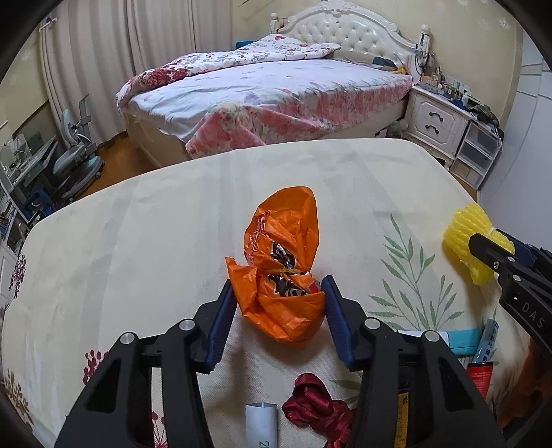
Input: How far away does pixel (420, 138) sit from the point where this was shot? Use a full sentence.
Output: The camera depth at pixel (420, 138) is 133.3 cm.
Input: How far away does pixel (356, 141) sit from the point where this was shot? Use a full sentence.
Output: The camera depth at pixel (356, 141) is 26.8 cm.
Input: How far away does pixel (389, 363) sit from the point where this was shot? Use a full sentence.
Output: The camera depth at pixel (389, 363) is 5.3 cm.
Input: How far away does pixel (355, 299) sit from the point where this was shot? Use a full sentence.
Output: The camera depth at pixel (355, 299) is 13.6 cm.
Input: How far away does pixel (247, 399) sit from the point where this was shot? Use a full sentence.
Output: The camera depth at pixel (247, 399) is 9.7 cm.
Input: How far away does pixel (338, 79) sit from the point where this was shot? Use a full sentence.
Output: The camera depth at pixel (338, 79) is 68.8 cm.
Input: What depth does the camera see pixel (339, 307) at? Use a full sentence.
Output: From the lens, pixel (339, 307) is about 8.8 cm away.
Input: Between pixel (389, 363) and pixel (247, 399), how far is it? Use a full sentence.
Output: A straight line from pixel (247, 399) to pixel (389, 363) would be 9.1 cm long.
